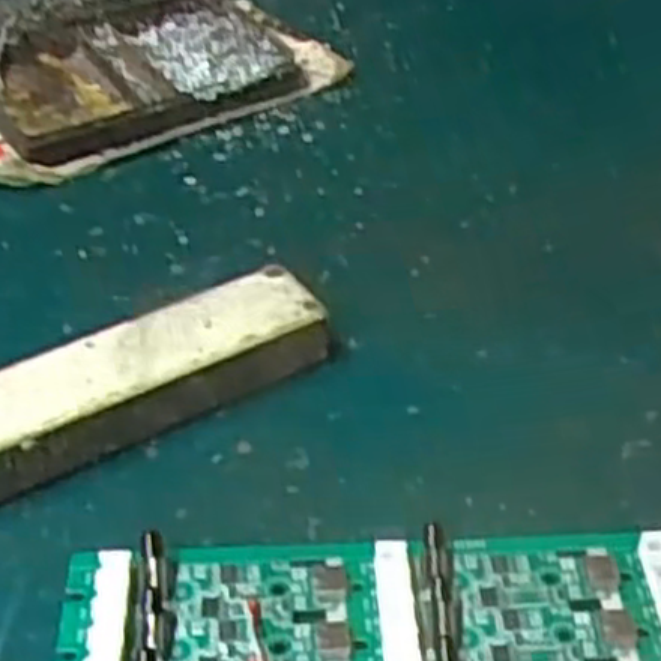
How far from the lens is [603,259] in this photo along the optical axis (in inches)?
14.62

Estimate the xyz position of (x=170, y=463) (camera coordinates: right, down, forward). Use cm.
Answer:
(-4.1, 3.4, 30.0)

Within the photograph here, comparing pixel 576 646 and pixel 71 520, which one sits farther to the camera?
pixel 71 520

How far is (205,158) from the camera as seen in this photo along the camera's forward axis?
0.416 metres

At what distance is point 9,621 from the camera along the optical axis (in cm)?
26.2

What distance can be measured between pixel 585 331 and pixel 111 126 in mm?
178

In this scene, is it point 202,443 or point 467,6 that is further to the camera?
point 467,6

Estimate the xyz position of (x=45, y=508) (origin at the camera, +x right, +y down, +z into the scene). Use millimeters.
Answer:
(-70, 44, 288)

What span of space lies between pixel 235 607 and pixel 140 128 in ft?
0.675

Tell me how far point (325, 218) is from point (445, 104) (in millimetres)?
90

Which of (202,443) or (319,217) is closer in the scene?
(202,443)

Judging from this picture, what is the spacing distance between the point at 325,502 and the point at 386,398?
0.042 meters

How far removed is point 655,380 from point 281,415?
0.105 metres

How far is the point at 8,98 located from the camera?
426 mm

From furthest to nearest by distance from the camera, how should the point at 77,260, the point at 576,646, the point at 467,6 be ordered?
the point at 467,6
the point at 77,260
the point at 576,646

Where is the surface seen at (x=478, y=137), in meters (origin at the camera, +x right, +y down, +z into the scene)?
(0.055, -0.071, 0.430)

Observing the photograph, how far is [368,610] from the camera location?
26.1 centimetres

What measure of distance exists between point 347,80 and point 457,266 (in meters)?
0.119

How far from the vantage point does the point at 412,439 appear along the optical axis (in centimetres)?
30.9

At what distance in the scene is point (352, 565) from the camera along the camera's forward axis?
0.270 metres

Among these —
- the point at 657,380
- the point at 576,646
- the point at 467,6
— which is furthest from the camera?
the point at 467,6

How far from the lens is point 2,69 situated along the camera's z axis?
1.415 ft

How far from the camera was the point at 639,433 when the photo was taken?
1.017ft
